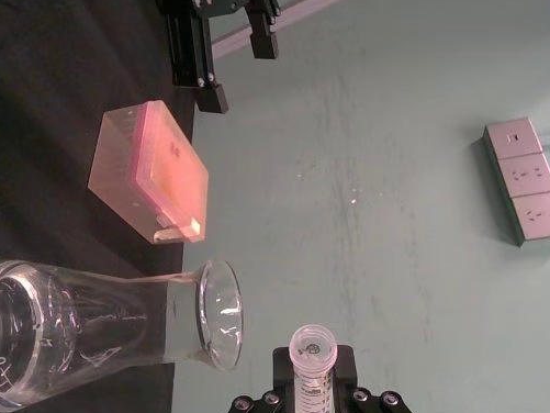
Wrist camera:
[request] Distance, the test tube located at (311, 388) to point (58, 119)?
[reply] ~28.0 centimeters
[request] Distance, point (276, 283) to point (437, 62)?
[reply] ~63.6 centimeters
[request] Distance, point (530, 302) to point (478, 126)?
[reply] ~37.7 centimeters
